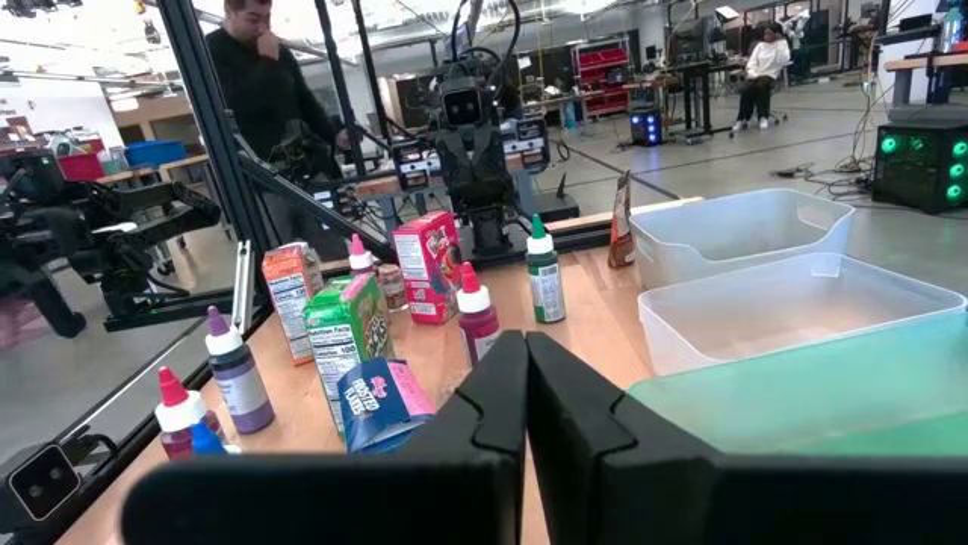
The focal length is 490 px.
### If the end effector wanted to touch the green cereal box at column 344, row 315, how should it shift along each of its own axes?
In the end effector's own frame, reaching the green cereal box at column 344, row 315 takes a move of 4.5 in to the left, 4.2 in down and 9.4 in forward.

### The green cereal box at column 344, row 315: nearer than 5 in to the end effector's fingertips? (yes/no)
No

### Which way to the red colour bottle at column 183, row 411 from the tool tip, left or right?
To grasp the red colour bottle at column 183, row 411, the jaws have to slide left.

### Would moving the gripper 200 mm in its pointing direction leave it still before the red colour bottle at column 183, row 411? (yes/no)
No

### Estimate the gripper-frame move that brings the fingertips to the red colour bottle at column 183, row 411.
Using the gripper's own axes, the move from the fingertips to the red colour bottle at column 183, row 411 is 8.1 in to the left, 5.6 in down and 6.7 in forward.

